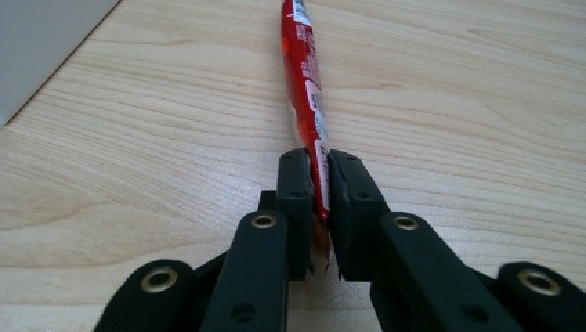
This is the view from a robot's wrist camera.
### Work out how far the red stick packet at pixel [303, 76] is from the camera's viewpoint. Report lengths in cm. Just the number.
11.8

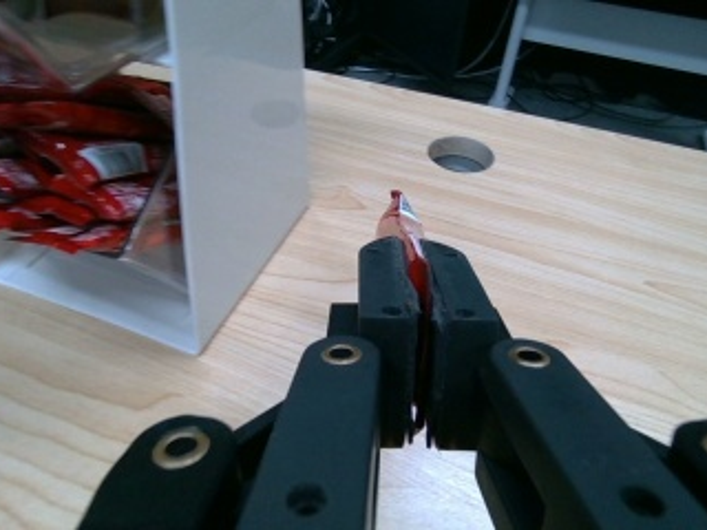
### Work out how far the white box at pixel [237, 133] is from the camera's viewpoint. Report lengths in cm. Just the number.
20.9

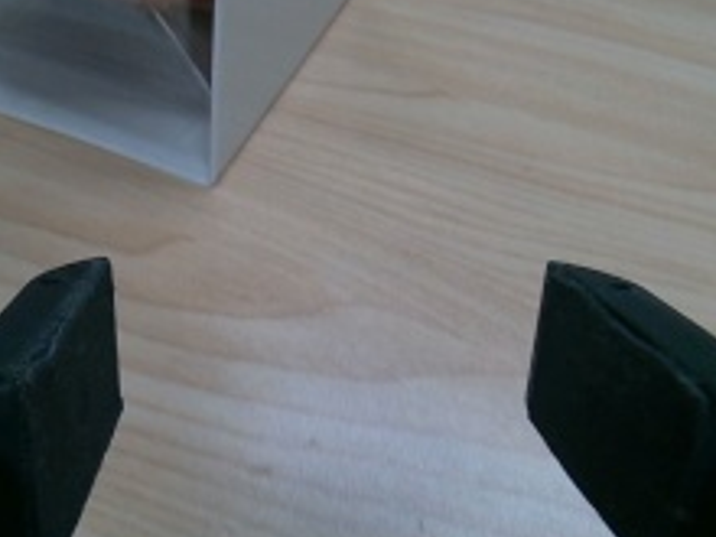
### Work out how far the point at [47, 37] is from the camera's viewpoint. Report lengths in cm. Just the number.
25.5

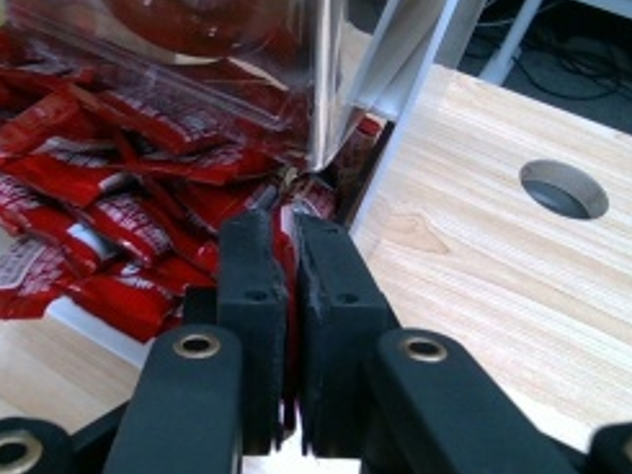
### Work out how far the point at [199, 279] is from the camera's viewpoint. Report lengths in cm. Just the number.
13.9

